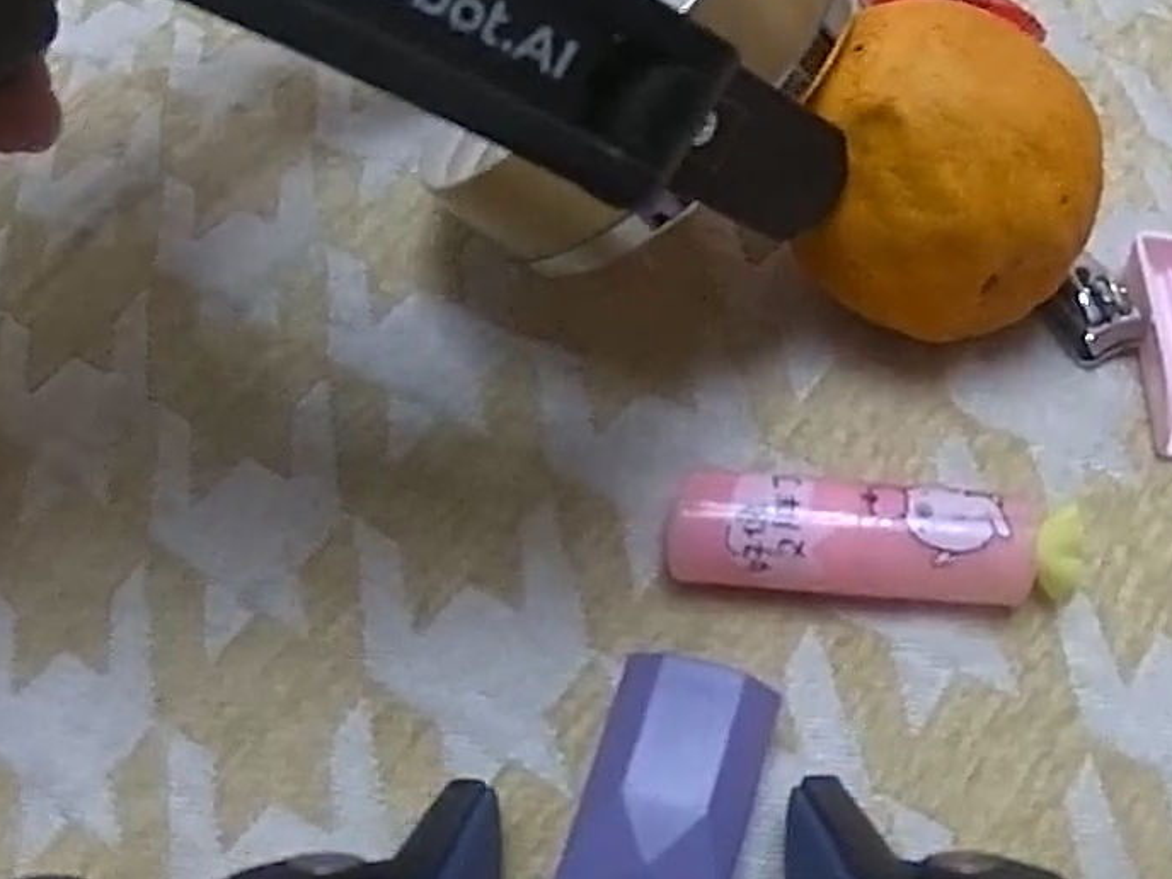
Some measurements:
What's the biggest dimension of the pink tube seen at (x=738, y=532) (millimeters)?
53

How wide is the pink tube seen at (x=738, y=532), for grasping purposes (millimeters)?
16

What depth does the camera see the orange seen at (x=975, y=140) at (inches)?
7

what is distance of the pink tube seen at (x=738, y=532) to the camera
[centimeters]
18

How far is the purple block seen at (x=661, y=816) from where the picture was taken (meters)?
0.16

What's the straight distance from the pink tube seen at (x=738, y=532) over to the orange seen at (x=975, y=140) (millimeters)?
67

